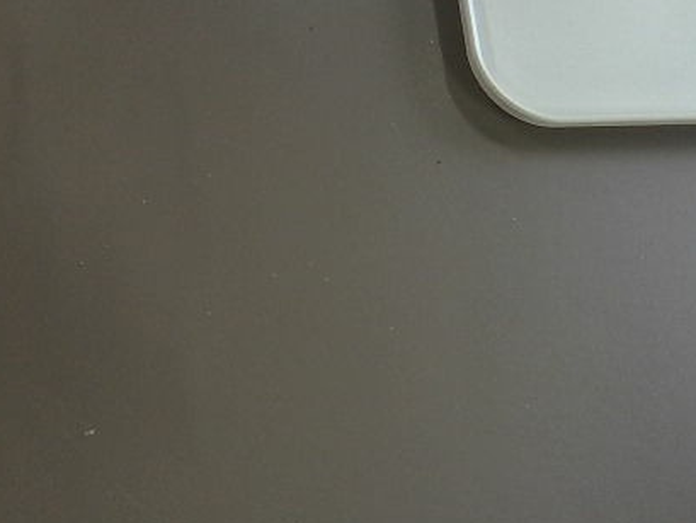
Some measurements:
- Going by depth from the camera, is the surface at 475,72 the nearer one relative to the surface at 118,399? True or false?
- false
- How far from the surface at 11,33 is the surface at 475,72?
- 174 millimetres
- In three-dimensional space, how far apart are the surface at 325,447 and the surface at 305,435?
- 8 millimetres
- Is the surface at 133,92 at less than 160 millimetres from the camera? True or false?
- false
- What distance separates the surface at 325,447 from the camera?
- 278 millimetres
